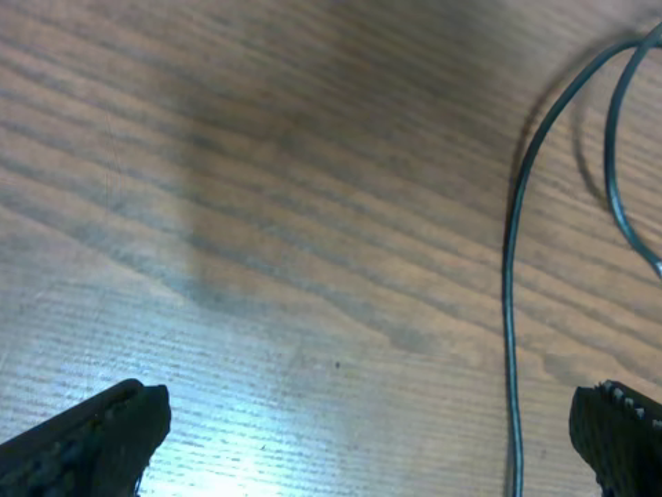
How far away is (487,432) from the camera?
0.680 ft

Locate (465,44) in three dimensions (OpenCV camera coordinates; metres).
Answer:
(0.060, -0.091, 0.194)

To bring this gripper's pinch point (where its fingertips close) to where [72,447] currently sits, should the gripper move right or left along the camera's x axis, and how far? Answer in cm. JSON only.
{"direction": "left", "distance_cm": 4.9}

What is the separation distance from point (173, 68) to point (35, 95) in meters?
0.05

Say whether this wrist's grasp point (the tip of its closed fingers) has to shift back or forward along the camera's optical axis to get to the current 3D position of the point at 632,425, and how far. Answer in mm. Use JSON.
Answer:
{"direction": "back", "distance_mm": 19}

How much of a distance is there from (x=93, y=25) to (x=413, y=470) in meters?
0.22

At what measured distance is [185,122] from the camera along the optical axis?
177mm

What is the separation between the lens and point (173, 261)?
0.588ft

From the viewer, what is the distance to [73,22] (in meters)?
0.17

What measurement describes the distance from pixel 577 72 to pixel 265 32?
0.479 ft

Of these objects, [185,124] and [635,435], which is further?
[185,124]

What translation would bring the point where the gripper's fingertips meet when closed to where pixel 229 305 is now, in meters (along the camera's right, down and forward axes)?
(-0.048, -0.011, 0.089)

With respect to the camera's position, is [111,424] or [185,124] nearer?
[111,424]

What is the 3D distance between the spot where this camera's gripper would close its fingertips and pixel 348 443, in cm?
11.3

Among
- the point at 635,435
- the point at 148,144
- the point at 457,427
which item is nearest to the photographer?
the point at 635,435

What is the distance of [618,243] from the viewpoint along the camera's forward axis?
21.4 centimetres

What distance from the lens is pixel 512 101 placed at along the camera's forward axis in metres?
0.20

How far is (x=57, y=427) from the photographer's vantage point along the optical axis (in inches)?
2.94

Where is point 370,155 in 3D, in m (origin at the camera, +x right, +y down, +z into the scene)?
(0.017, -0.040, 0.190)

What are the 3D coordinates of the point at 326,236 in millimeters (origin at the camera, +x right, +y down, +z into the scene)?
(-1, -5, 189)

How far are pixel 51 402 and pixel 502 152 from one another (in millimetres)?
210

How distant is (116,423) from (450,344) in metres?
0.15

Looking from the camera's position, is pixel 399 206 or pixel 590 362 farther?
pixel 590 362

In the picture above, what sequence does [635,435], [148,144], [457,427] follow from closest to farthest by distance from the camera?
[635,435] < [148,144] < [457,427]

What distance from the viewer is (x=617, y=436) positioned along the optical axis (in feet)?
0.26

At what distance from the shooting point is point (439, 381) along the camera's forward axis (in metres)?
0.20

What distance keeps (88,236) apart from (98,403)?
10.7 cm
